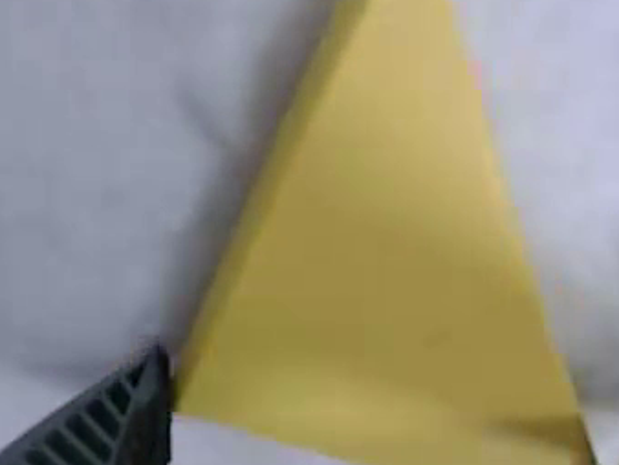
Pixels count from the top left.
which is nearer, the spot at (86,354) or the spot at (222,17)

The spot at (222,17).

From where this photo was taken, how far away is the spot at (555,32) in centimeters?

9.1 cm.

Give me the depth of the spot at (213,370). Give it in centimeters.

10.8 cm.

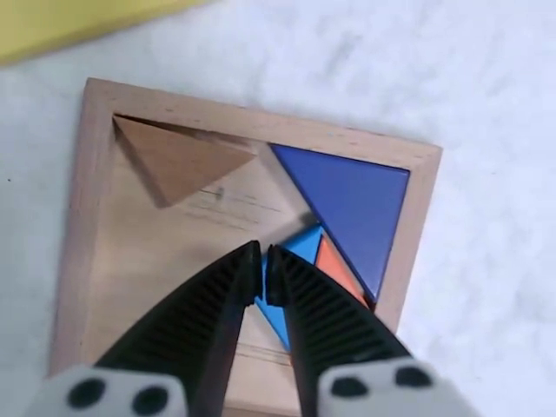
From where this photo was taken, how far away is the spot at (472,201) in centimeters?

14.3 cm.

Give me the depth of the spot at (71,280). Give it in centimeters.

13.9 cm.

